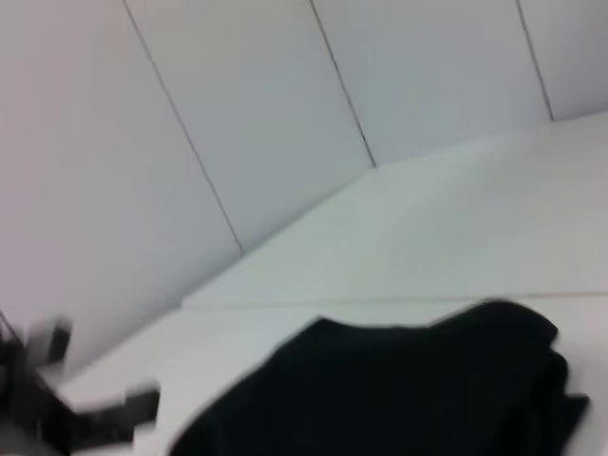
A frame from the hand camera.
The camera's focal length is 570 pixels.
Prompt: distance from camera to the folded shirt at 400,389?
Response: 42.9cm

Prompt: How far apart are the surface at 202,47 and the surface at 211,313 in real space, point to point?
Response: 50.3cm

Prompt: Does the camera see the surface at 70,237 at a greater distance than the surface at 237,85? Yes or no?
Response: no

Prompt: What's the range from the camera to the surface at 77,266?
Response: 88.5cm

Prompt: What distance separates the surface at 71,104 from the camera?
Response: 89.1cm

